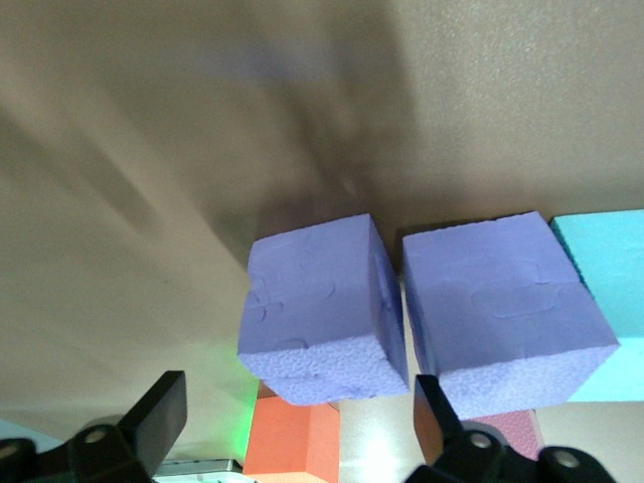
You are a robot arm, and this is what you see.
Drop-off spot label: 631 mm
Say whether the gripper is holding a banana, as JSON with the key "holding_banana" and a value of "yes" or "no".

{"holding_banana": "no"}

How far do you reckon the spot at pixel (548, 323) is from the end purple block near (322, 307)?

8.0cm

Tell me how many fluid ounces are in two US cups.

16 US fluid ounces

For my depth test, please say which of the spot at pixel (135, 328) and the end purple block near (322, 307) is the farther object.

The spot at pixel (135, 328)

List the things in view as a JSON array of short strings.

["purple block", "purple block", "turquoise block", "orange block", "pink block", "black gripper fingers", "beige surface"]

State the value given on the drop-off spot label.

The drop-off spot label gives 631 mm.

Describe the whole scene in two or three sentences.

Several coloured foam-like blocks sit on a shiny beige surface, including two purple ones side by side, a turquoise one at the right edge and an orange one lower down. Two black gripper fingers reach in from the bottom of the view. Soft shadows fall across the surface, and there is a green glow near the orange block.

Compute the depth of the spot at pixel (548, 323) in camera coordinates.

13.4cm

